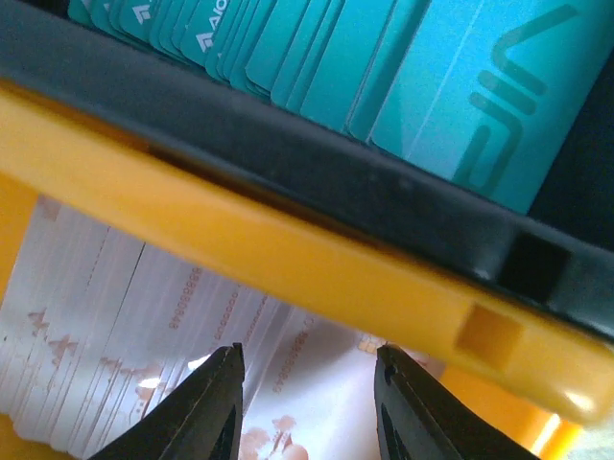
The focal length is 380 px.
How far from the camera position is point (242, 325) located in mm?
108

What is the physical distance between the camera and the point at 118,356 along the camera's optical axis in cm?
11.1

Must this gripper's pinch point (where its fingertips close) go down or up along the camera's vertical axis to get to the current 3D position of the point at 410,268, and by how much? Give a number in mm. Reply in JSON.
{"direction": "up", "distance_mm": 30}

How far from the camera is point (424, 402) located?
63 mm

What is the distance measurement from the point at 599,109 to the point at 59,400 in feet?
0.580

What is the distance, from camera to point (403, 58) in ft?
0.319

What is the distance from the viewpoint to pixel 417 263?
0.150 feet

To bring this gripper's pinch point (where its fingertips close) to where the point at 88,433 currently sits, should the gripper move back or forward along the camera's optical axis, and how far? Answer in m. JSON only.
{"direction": "forward", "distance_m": 0.018}

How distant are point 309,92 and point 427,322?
0.246ft

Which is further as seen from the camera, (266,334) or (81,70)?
(266,334)

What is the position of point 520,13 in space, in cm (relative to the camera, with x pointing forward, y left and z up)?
(9.7, -5.6, 5.8)

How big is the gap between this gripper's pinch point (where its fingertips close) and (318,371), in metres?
0.015

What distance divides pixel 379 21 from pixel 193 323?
3.83 inches

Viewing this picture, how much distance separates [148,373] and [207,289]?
1.24 inches

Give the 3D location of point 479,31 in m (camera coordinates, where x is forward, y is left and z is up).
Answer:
(0.097, -0.045, 0.053)

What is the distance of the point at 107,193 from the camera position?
0.155ft

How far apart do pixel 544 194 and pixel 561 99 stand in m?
0.026

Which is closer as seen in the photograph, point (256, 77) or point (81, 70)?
point (81, 70)

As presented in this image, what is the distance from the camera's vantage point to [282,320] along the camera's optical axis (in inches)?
4.20

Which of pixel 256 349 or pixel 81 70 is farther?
pixel 256 349

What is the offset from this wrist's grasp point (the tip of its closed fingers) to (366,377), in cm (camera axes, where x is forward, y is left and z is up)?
(1.4, -1.7, -0.7)

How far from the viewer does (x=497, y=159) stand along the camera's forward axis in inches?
4.05

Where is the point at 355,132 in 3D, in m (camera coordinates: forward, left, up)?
(0.101, -0.013, 0.027)

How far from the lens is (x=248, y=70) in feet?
0.334

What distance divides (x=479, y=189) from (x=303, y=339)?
65 mm
